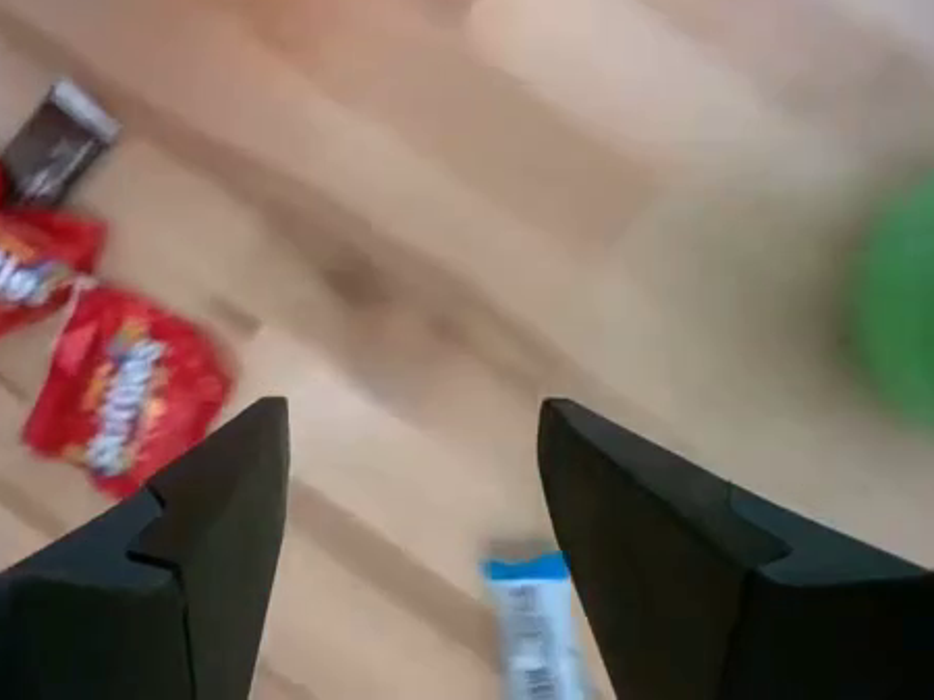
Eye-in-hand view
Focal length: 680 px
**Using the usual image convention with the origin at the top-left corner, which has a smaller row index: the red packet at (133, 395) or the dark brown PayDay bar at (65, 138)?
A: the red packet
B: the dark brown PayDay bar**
B

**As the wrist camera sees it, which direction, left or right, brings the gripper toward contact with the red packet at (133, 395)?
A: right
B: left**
B

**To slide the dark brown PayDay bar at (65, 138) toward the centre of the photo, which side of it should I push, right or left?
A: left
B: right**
A

